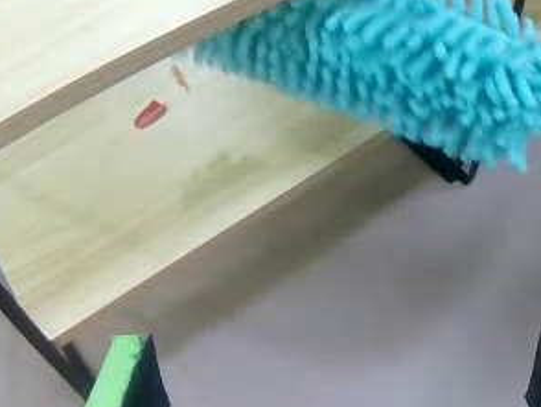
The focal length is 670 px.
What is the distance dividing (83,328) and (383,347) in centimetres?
26.5

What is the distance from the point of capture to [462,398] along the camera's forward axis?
1.757ft

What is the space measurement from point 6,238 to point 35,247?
0.088 feet

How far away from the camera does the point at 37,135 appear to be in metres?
0.515

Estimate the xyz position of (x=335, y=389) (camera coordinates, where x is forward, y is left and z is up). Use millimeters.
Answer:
(550, -53, -158)

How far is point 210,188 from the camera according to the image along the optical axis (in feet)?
1.557

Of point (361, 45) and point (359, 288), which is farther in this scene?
point (359, 288)

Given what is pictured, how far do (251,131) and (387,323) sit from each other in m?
0.214

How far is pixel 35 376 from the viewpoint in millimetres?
568

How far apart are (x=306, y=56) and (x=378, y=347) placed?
286 mm

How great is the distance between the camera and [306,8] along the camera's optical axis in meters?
0.381

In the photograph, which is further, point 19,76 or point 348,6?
point 348,6

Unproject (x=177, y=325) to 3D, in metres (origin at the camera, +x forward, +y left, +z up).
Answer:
(0.590, 0.084, -0.109)

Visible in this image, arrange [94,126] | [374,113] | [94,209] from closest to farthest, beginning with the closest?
[374,113] → [94,209] → [94,126]

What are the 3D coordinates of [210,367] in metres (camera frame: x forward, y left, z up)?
(0.566, 0.053, -0.142)

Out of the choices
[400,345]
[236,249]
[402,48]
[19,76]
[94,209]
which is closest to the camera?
[19,76]

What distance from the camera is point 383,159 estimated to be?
0.676m

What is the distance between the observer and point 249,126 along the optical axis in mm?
504

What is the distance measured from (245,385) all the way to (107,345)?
132 mm

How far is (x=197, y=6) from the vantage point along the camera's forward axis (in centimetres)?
31.5

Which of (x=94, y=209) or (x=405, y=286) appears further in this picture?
(x=405, y=286)

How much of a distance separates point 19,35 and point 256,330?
352mm

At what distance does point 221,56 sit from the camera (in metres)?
0.421
